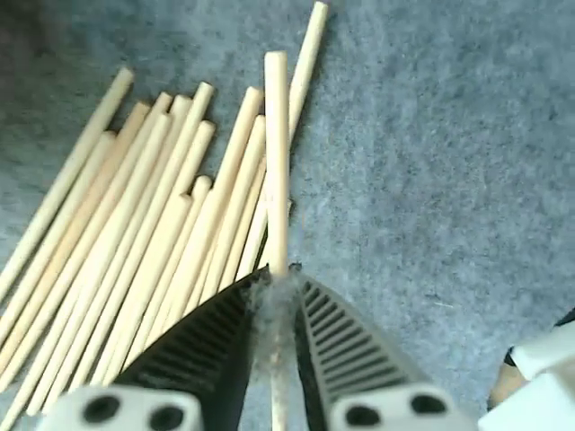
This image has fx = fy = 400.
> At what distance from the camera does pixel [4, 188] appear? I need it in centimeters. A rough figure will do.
17 cm
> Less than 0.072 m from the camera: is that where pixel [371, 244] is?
Nope
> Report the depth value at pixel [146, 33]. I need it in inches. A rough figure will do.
6 in
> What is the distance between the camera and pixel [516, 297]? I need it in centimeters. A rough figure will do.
17 cm
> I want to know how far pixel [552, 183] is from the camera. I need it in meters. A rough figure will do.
0.15 m
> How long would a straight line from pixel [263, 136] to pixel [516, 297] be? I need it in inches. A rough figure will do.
5 in
